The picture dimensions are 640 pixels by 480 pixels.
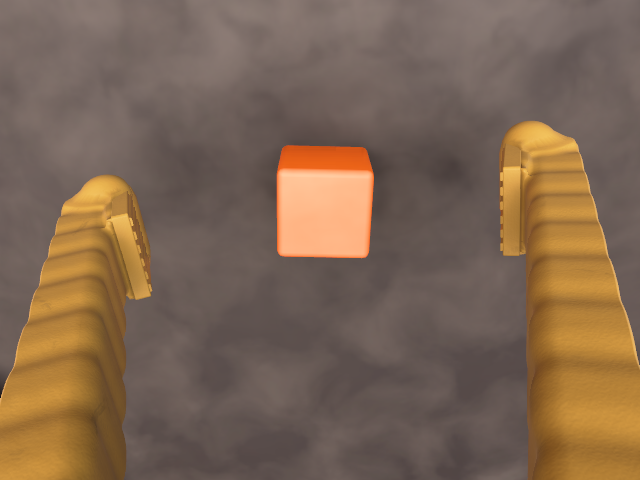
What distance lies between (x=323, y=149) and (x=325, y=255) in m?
0.049

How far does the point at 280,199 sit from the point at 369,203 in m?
0.037

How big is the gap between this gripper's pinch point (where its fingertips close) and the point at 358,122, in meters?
0.051

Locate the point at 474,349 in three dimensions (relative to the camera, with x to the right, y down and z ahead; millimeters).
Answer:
(85, 60, 317)

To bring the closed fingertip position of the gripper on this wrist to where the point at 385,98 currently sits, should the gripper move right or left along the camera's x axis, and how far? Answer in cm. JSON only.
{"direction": "right", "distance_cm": 3.0}

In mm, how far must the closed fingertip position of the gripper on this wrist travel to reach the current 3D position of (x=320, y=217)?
12

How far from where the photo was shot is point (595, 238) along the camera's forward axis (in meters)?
0.138

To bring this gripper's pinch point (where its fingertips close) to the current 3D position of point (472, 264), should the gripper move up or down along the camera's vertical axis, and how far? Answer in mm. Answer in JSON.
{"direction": "down", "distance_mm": 30}

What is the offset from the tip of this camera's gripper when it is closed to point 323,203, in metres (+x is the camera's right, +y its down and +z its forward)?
(0.002, 0.003, 0.005)

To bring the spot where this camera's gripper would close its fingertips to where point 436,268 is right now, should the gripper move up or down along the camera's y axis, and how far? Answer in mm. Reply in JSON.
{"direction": "down", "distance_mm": 32}

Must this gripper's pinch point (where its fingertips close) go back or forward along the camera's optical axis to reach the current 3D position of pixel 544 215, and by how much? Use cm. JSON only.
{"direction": "back", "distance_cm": 7.8}

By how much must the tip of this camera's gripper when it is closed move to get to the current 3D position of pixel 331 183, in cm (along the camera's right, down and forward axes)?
(0.5, -0.5, 0.2)

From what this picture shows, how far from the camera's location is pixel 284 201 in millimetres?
238

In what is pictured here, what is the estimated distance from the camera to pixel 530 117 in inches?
10.40

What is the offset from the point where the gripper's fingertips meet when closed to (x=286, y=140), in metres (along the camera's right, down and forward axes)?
(-0.015, -0.028, 0.035)

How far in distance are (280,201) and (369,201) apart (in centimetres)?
3.7

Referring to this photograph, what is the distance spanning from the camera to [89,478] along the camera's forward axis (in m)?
0.094

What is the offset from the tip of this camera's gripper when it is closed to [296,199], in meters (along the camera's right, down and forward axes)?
(-0.009, 0.001, 0.005)

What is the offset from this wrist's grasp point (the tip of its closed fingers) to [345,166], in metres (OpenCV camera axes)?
(0.011, -0.013, 0.006)

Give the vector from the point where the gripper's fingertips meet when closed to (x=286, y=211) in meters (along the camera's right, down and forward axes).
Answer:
(-0.013, 0.006, 0.007)
